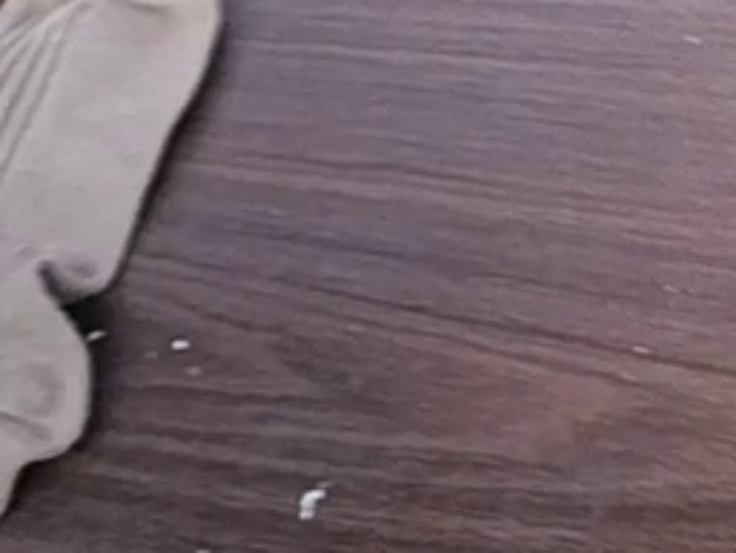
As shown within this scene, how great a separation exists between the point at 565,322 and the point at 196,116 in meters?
0.112

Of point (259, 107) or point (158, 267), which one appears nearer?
point (158, 267)

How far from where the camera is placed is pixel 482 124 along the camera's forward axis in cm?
24.1

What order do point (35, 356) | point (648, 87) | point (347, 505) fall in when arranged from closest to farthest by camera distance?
1. point (347, 505)
2. point (35, 356)
3. point (648, 87)

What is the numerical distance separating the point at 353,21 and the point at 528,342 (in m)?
0.109

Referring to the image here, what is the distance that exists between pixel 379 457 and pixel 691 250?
8.5 cm

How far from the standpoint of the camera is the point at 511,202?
22.8 cm

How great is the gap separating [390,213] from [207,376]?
0.190 feet

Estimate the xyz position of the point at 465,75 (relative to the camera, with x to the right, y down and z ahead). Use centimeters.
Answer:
(2.6, -5.2, 25.0)

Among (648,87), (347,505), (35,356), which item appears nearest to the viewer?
(347,505)

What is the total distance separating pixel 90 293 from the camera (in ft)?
0.749

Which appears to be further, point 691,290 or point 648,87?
point 648,87

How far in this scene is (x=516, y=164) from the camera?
0.233 metres

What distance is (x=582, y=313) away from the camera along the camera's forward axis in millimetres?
210

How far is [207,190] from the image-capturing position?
0.788 ft

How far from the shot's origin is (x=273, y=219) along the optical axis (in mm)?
233

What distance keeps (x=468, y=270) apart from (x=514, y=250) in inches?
0.46

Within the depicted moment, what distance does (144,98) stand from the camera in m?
0.251

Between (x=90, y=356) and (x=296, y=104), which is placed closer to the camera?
(x=90, y=356)

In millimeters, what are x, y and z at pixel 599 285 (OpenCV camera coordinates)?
(52, 2, 213)

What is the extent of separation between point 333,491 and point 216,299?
5.5cm

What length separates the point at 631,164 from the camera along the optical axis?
229mm

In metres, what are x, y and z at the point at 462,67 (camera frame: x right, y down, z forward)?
(0.025, -0.055, 0.251)
